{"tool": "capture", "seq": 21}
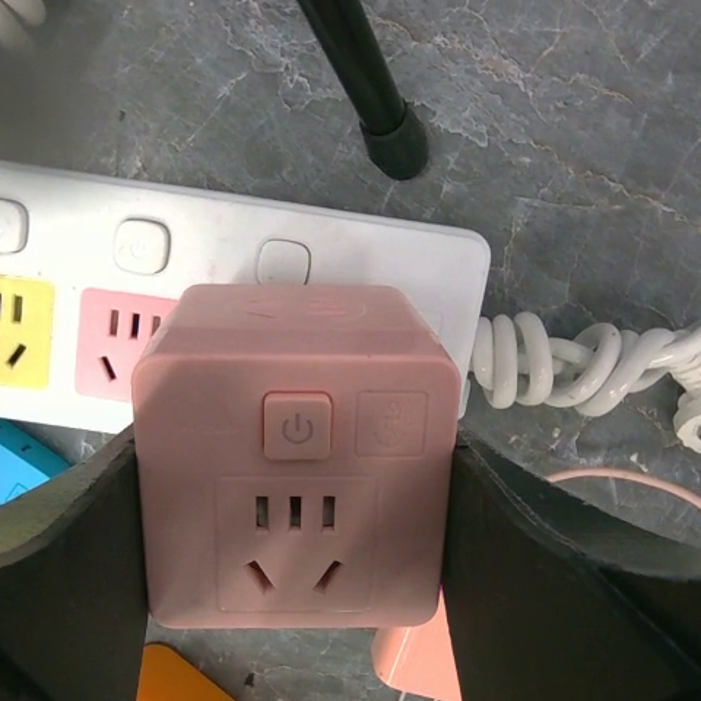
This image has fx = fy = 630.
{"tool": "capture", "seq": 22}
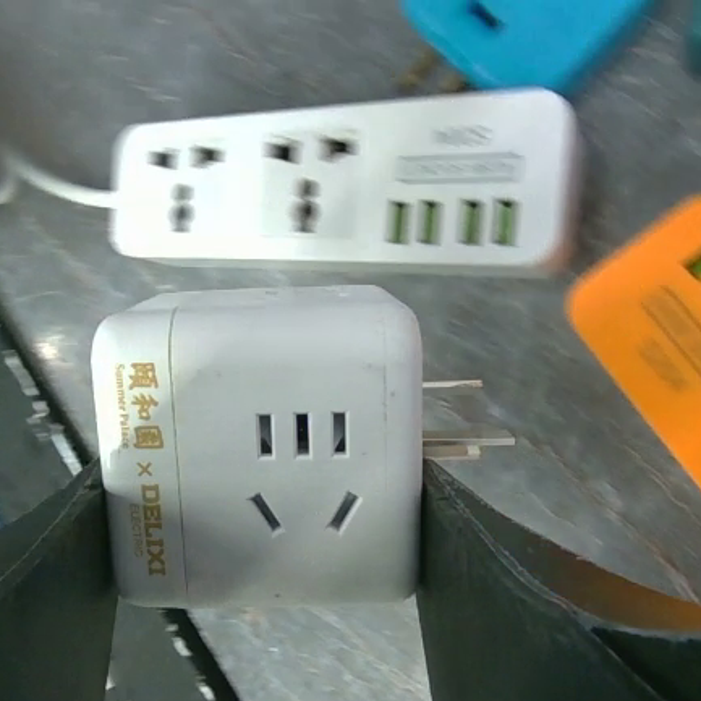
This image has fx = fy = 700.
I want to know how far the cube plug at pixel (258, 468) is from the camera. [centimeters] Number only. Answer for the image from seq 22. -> 12.0
